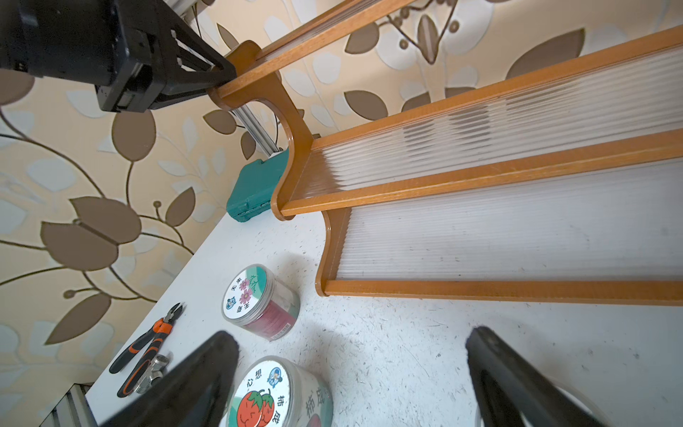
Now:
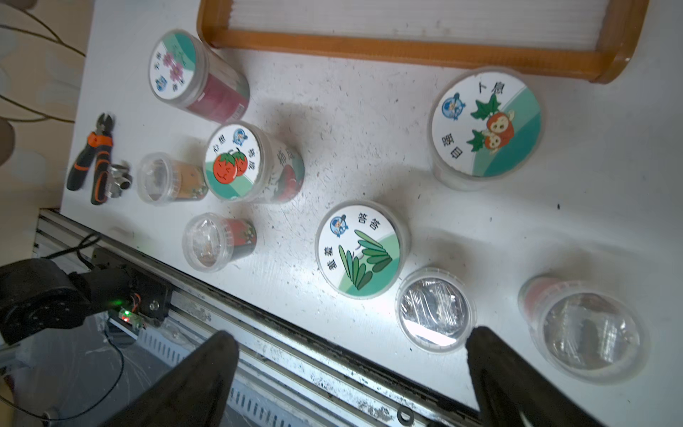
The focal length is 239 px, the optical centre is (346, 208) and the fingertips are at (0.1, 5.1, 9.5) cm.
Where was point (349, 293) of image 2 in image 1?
out of view
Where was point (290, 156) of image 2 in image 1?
[319, 400]
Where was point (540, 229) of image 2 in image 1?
out of view
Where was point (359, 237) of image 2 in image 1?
out of view
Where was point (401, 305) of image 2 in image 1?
out of view
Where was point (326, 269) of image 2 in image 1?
out of view
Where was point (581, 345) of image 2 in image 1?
out of view
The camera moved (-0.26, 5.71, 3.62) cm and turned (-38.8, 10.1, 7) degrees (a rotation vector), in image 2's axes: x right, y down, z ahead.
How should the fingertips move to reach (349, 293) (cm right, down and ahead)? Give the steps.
In image 1: out of view, so can't triangulate
Depth by eye ≈ 21.3 cm
Right of the camera ≈ 0.3 cm
Down from the camera ≈ 7.1 cm
From the fingertips = (right, down, depth) − fingertips = (0.3, 7.1, 21.3) − (0.1, 5.1, 9.5) = (0.2, 2.0, 11.8) cm
Between the fingers? no
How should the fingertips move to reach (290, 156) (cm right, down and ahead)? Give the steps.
In image 1: (319, 400)
Lens distortion: small, but non-square pixels can throw off triangulation
Depth by eye ≈ 29.5 cm
Right of the camera ≈ -7.0 cm
Down from the camera ≈ -6.1 cm
From the fingertips = (right, down, depth) − fingertips = (-7.0, -6.1, 29.5) − (0.1, 5.1, 9.5) = (-7.1, -11.2, 20.0) cm
Between the fingers? no
